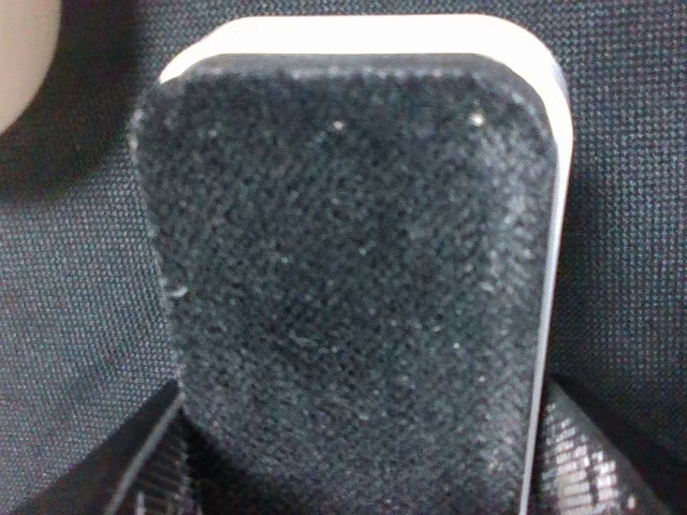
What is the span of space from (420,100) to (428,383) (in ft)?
0.12

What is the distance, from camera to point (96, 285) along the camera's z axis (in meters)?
0.18

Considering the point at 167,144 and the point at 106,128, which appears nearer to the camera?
the point at 167,144

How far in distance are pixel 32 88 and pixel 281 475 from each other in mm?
106

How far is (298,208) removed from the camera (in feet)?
0.26

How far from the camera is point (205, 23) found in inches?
6.22

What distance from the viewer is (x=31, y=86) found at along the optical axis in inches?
5.81

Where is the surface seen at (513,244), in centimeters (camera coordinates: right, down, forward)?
(2.0, -0.2, 7.9)

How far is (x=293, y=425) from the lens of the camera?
94mm

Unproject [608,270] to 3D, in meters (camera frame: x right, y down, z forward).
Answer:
(0.064, 0.003, 0.160)

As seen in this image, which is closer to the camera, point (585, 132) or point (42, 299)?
point (585, 132)

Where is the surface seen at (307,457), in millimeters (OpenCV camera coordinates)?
(-6, 29, 96)

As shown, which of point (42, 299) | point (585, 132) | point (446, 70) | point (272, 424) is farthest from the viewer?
point (42, 299)

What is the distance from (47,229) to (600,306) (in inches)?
5.79

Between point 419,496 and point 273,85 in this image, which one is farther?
point 419,496

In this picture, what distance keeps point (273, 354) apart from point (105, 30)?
0.364 feet

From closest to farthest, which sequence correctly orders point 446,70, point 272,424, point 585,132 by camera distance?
1. point 446,70
2. point 272,424
3. point 585,132

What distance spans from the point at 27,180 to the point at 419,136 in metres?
0.14

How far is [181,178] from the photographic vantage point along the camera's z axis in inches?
3.16

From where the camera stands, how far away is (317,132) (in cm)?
7.6

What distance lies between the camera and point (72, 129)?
6.72 inches

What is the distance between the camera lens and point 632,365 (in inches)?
6.51

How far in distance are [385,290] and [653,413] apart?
0.12 metres
